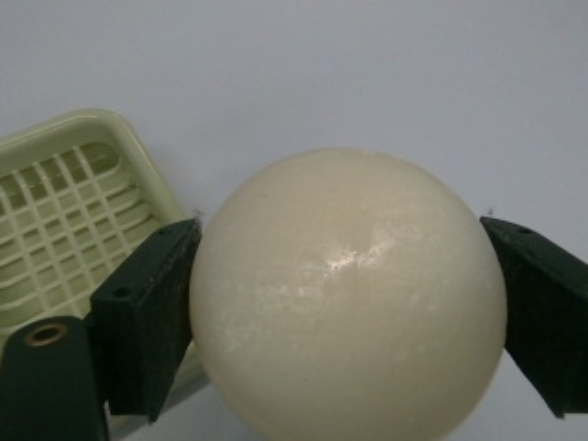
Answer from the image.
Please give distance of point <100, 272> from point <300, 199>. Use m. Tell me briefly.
Around 0.114 m, point to point.
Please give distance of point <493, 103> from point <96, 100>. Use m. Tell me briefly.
Around 0.233 m, point to point.
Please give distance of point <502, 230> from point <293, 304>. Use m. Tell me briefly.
Around 0.051 m, point to point.
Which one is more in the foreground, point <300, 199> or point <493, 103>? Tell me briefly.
Should be point <300, 199>.
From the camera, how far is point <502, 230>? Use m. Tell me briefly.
Point <502, 230> sits about 0.088 m away.
